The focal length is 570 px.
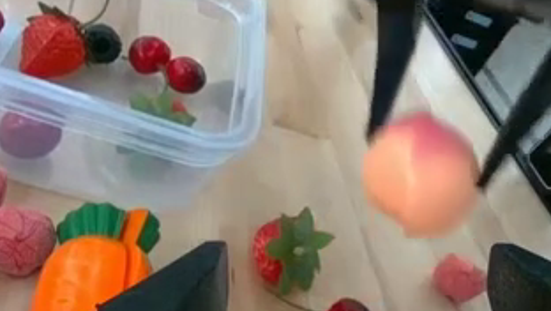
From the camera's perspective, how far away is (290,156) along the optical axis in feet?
1.142

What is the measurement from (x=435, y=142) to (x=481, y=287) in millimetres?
110

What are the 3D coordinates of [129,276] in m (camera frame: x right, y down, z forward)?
(-0.051, 0.043, 0.203)

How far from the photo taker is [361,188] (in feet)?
1.164

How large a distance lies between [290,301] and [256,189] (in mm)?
70

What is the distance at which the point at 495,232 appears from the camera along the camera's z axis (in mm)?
379

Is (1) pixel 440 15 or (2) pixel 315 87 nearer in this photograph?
(2) pixel 315 87

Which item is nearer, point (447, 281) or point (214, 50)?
point (447, 281)

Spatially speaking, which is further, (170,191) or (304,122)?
(304,122)

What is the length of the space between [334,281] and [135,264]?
0.116 metres

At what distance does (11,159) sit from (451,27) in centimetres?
70.4

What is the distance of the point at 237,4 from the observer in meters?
0.361

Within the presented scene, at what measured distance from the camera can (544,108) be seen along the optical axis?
0.220 meters

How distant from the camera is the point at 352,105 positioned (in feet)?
1.418

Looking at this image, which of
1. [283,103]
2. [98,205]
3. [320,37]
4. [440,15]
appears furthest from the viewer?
[440,15]

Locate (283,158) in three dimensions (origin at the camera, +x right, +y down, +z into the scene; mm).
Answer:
(5, 2, 343)

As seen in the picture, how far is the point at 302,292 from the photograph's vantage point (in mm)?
274

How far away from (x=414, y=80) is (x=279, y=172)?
23.2cm

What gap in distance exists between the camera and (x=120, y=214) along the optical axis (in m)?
0.227

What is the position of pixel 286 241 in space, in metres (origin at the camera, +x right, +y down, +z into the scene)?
(0.006, 0.040, 0.264)

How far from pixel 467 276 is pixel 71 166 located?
0.209 metres

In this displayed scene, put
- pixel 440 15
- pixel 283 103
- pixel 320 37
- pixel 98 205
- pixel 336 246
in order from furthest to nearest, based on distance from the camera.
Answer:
pixel 440 15 → pixel 320 37 → pixel 283 103 → pixel 336 246 → pixel 98 205

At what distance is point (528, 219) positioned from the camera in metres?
0.408
